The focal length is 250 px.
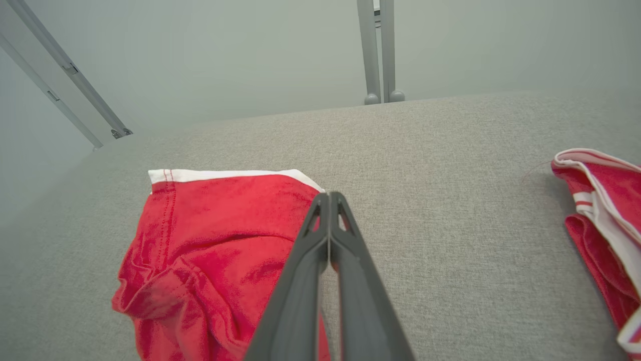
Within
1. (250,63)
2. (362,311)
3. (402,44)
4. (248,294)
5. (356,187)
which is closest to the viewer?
(362,311)

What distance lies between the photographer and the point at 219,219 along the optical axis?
0.603 ft

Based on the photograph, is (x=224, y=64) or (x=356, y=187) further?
(x=224, y=64)

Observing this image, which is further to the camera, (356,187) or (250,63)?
(250,63)

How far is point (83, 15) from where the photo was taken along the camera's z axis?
68.5 centimetres

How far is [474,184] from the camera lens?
0.229 m

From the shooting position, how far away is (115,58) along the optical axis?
77.6 centimetres

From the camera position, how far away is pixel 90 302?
0.773 feet

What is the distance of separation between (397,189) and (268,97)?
0.639 metres

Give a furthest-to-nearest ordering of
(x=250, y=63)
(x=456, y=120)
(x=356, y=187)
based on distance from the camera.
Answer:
(x=250, y=63) → (x=456, y=120) → (x=356, y=187)

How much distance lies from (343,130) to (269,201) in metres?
0.197

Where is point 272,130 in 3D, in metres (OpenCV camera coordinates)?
(-0.079, -0.082, 0.396)

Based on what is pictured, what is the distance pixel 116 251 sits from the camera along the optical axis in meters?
0.273

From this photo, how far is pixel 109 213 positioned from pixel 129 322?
0.605 feet

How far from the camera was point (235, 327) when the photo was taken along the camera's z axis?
147mm

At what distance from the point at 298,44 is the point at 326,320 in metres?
0.656

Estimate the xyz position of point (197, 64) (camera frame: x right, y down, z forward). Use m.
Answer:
(-0.378, -0.357, 0.739)

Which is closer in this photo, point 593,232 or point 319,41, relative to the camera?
point 593,232

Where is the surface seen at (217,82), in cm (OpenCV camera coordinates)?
(-32.6, -31.3, 76.9)

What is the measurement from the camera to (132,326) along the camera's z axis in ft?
0.686

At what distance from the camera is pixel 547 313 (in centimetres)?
15.1

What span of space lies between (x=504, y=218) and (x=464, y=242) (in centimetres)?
4.1

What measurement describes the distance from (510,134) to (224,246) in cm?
30.9
